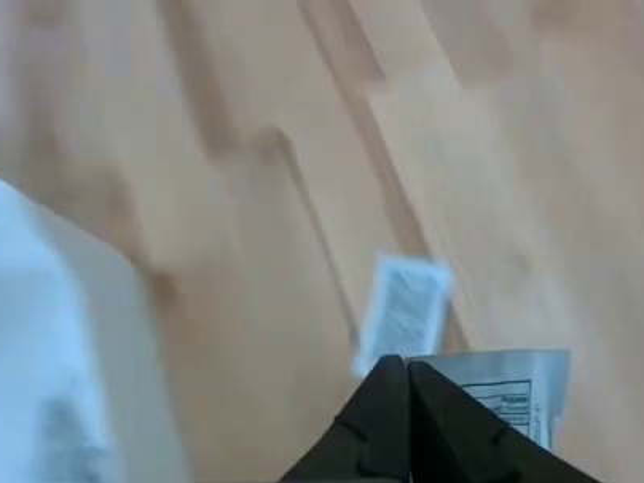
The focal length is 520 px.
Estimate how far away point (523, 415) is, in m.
0.211
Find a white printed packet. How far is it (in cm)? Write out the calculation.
Location: (404, 325)
Opposite edges: (368, 312), (442, 330)
Size in pixels = √((442 − 368)² + (330 − 312)²) = 76 px
Physical size ≈ 3.4 cm
Depth = focal length × physical size / size in pixels = 520 × 3.4 / 76 = 23.3 cm
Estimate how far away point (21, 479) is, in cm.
24.8
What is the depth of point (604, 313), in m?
0.213
